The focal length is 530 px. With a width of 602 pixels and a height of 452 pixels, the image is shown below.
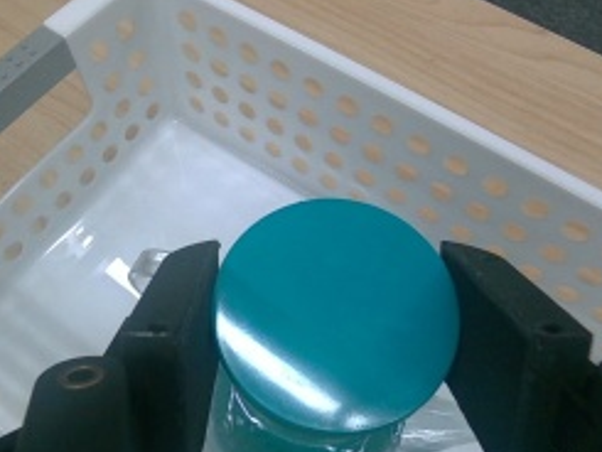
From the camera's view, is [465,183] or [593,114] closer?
[465,183]

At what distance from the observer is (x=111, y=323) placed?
206 mm

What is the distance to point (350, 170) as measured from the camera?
8.29 inches

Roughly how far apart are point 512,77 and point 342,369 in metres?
0.249

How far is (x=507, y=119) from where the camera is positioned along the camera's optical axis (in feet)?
0.881

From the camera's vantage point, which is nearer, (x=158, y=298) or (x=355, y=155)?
(x=158, y=298)

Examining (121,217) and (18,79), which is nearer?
(18,79)

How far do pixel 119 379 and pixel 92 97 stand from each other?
163mm

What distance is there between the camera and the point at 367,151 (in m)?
0.197

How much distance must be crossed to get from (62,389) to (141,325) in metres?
0.013

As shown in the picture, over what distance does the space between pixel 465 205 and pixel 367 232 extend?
0.109 meters

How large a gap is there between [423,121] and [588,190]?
0.172ft

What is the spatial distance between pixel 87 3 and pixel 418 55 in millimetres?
169

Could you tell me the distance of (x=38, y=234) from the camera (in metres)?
0.211

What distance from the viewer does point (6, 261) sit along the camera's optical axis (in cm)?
20.2

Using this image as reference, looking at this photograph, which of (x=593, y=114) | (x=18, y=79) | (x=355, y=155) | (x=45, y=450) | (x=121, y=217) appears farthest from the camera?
(x=593, y=114)

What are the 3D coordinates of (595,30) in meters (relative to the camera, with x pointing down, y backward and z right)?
(-0.413, -1.166, 0.623)

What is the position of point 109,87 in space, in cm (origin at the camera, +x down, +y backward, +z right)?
(-5.4, -20.6, -7.5)

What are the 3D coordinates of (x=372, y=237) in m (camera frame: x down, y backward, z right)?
(0.002, -0.090, 0.012)

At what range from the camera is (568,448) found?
0.070m

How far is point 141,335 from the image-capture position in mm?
69

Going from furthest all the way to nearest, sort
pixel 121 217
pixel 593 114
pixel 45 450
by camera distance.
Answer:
pixel 593 114
pixel 121 217
pixel 45 450

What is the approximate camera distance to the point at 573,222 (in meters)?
0.167
